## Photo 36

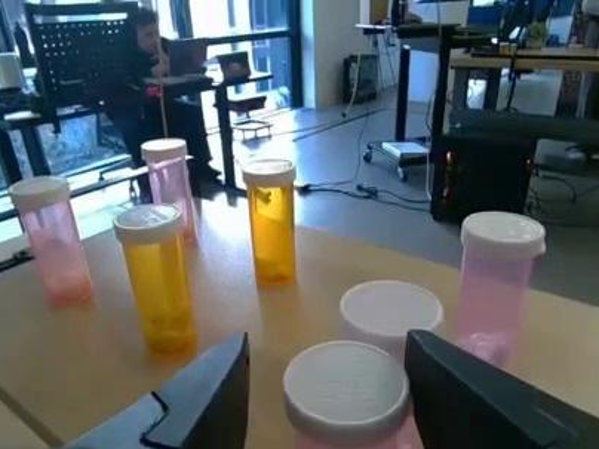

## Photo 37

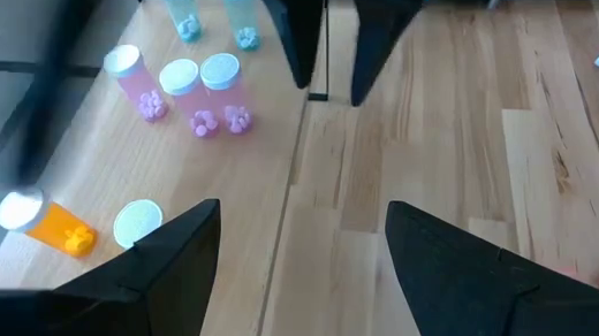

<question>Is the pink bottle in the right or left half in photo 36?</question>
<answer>left</answer>
